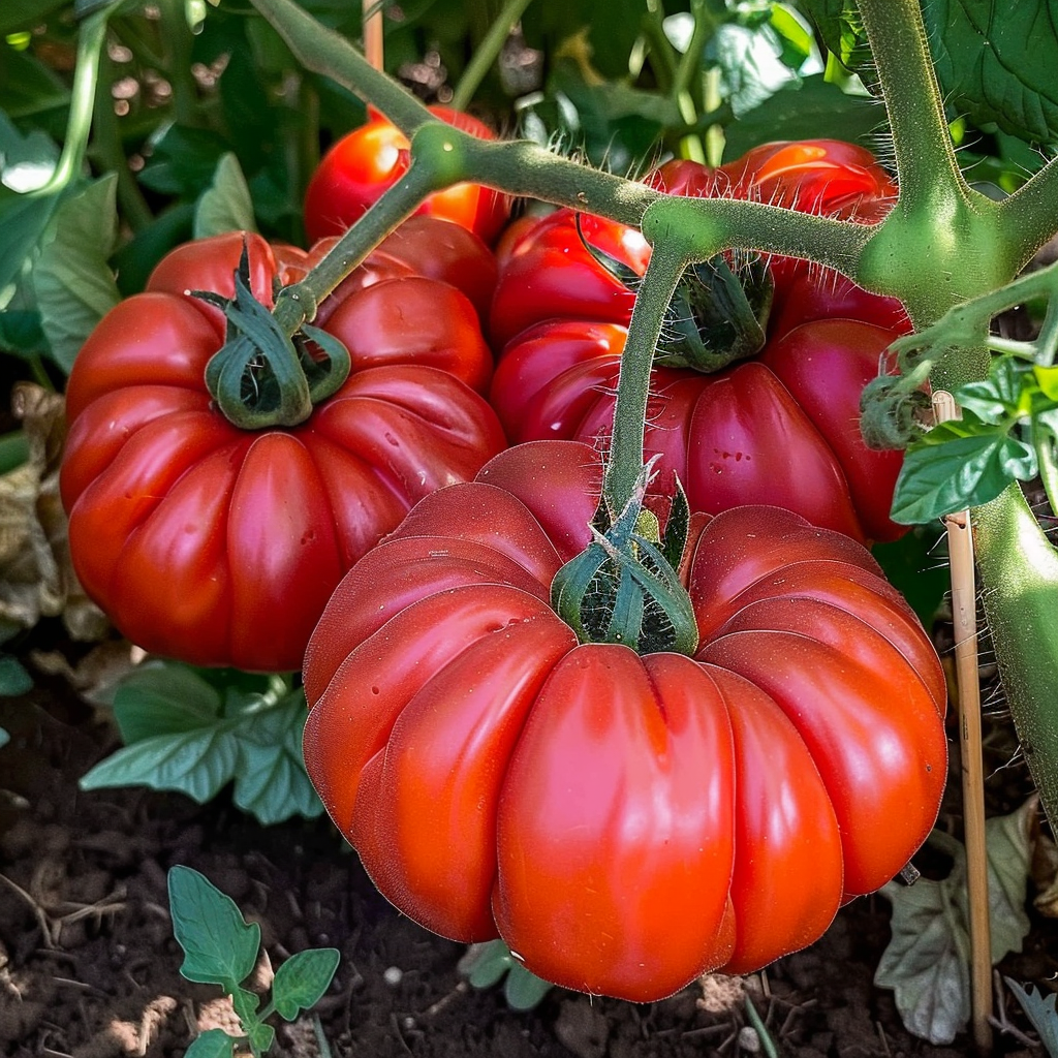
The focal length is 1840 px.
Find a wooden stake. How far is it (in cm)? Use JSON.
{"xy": [970, 754], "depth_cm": 37.1}
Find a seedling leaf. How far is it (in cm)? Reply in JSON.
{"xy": [210, 743], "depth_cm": 42.1}
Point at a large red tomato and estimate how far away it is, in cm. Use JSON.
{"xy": [621, 738], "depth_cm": 31.0}
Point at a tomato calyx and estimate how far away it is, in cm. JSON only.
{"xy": [706, 309], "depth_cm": 39.2}
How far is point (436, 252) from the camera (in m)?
0.458
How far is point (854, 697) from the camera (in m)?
0.322
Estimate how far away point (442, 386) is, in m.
0.409
